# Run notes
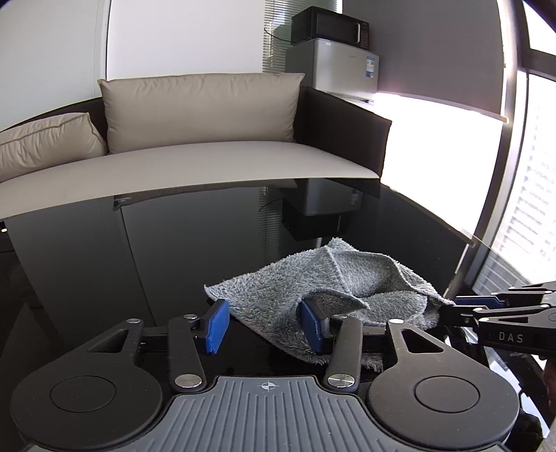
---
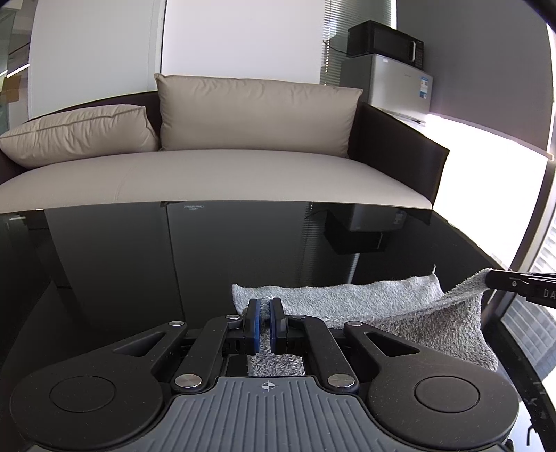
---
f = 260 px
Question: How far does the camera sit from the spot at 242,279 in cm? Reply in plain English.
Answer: The picture puts the spot at 242,279 at a depth of 31.0 centimeters.

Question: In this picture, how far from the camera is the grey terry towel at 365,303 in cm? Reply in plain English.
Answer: The grey terry towel at 365,303 lies at roughly 26.3 centimeters from the camera.

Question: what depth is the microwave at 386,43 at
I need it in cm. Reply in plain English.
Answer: From where the picture was taken, the microwave at 386,43 is about 114.9 centimeters away.

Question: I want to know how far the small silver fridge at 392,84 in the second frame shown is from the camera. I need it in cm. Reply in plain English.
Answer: The distance between the lens and the small silver fridge at 392,84 in the second frame shown is 118.9 centimeters.

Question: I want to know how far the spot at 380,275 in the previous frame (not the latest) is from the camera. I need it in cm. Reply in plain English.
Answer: The camera is separated from the spot at 380,275 in the previous frame (not the latest) by 20.5 centimeters.

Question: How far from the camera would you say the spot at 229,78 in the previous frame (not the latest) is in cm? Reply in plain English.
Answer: From where the picture was taken, the spot at 229,78 in the previous frame (not the latest) is about 102.2 centimeters away.

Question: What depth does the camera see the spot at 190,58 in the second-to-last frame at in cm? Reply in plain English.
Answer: The depth at the spot at 190,58 in the second-to-last frame is 113.8 centimeters.

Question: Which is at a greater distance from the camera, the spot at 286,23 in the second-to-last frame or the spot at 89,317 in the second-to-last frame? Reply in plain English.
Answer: Comparing the spot at 89,317 in the second-to-last frame and the spot at 286,23 in the second-to-last frame, the more distant object is the spot at 286,23 in the second-to-last frame.

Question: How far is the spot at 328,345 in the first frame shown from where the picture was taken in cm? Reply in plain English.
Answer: The spot at 328,345 in the first frame shown has a depth from the camera of 10.1 centimeters.

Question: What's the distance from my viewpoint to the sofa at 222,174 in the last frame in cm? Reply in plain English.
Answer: The estimated depth of the sofa at 222,174 in the last frame from the camera is 75.9 centimeters.

